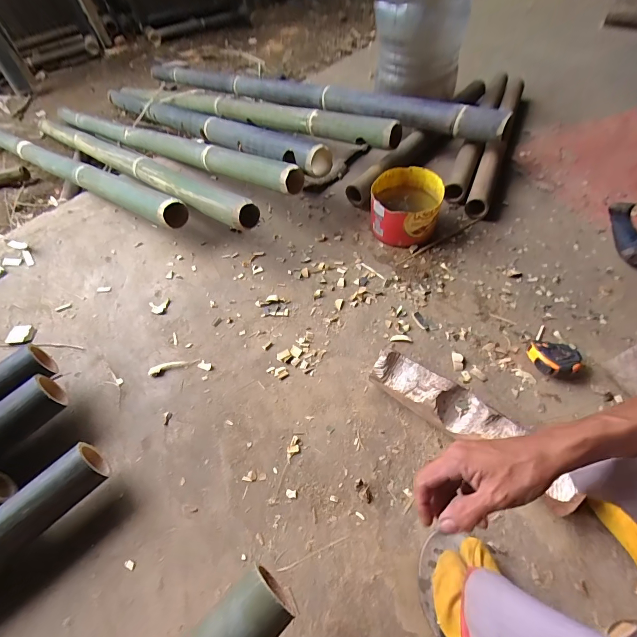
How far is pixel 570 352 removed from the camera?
1.834 ft

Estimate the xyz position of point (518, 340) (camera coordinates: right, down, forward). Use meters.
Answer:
(0.344, 0.038, 0.611)

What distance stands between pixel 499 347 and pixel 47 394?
2.355ft

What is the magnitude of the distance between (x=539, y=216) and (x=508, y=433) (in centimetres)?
50.1

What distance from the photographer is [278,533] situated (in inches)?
19.12

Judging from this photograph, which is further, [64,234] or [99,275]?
[64,234]

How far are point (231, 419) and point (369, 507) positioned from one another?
9.90 inches

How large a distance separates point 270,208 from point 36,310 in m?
0.548

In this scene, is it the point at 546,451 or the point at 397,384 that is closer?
the point at 546,451

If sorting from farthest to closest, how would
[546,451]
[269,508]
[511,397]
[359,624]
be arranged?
[511,397], [269,508], [359,624], [546,451]

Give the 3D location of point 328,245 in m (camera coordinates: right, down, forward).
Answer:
(0.021, -0.161, 0.784)

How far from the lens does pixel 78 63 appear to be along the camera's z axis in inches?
81.24

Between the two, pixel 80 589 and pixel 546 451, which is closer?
pixel 546 451

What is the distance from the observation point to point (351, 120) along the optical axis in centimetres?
76.2

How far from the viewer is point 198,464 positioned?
543 mm

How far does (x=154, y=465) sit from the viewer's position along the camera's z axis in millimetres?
546

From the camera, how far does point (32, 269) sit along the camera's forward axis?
81.3cm

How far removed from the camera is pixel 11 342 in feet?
2.247

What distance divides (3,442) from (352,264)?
64.4 centimetres

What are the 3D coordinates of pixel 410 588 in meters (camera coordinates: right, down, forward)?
(0.114, 0.338, 0.444)

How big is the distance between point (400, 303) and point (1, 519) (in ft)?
2.156

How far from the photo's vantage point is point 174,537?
0.488m

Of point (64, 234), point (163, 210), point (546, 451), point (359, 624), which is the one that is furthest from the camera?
point (64, 234)
